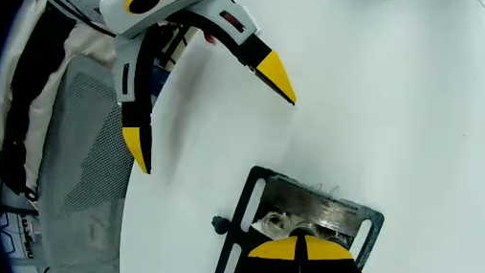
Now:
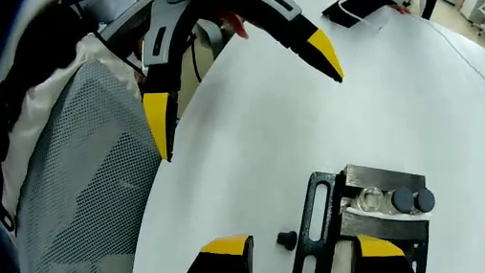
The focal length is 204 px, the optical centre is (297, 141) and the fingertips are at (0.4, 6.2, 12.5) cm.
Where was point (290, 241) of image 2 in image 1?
[221, 226]
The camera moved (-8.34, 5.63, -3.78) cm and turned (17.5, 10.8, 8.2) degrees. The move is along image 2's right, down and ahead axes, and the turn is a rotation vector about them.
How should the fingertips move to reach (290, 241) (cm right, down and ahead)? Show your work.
In image 1: (221, 226)
Lens distortion: too large to triangulate
Depth ~ 16.9 cm
Right of the camera ~ -0.6 cm
Down from the camera ~ 9.0 cm
Offset = (right, down, depth) - fingertips = (-0.6, 9.0, 16.9) - (0.4, 6.2, 12.5) = (-1.0, 2.8, 4.4) cm
Would closing now pinch that exact spot? no
